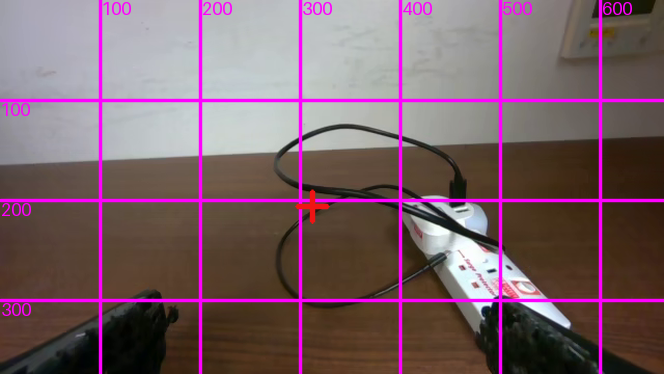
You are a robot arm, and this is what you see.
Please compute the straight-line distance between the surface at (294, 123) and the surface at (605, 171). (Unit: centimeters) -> about 49.1 cm
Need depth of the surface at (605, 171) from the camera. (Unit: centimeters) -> about 48.9 cm
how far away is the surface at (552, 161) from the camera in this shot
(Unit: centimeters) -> about 52.7 cm
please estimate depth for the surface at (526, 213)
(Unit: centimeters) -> about 41.3 cm
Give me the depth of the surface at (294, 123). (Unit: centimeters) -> about 60.8 cm
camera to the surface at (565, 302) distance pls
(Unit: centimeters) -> about 29.4 cm
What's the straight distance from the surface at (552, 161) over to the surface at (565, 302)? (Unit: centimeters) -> about 30.8 cm
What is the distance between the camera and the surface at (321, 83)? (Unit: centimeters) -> about 57.2 cm
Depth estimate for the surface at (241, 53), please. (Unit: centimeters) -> about 55.6 cm
